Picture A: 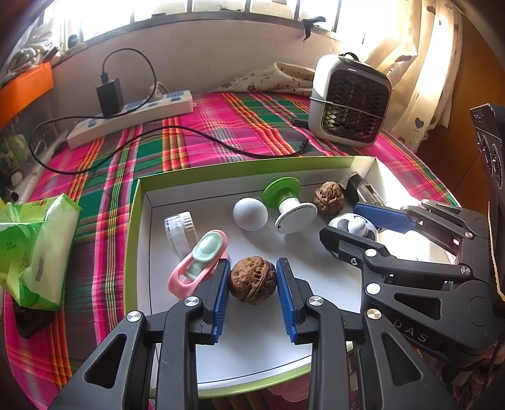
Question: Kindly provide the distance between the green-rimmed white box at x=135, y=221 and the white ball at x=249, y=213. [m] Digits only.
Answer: 0.080

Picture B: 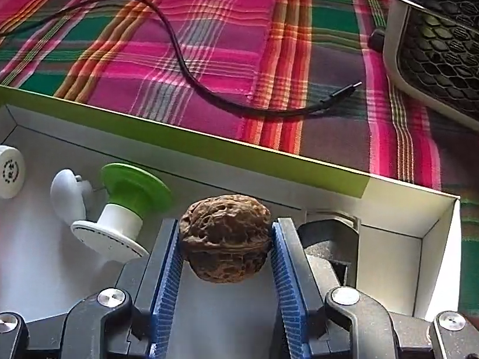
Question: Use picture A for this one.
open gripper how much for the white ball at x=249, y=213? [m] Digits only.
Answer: 0.025

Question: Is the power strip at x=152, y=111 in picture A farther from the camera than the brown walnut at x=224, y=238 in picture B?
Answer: yes

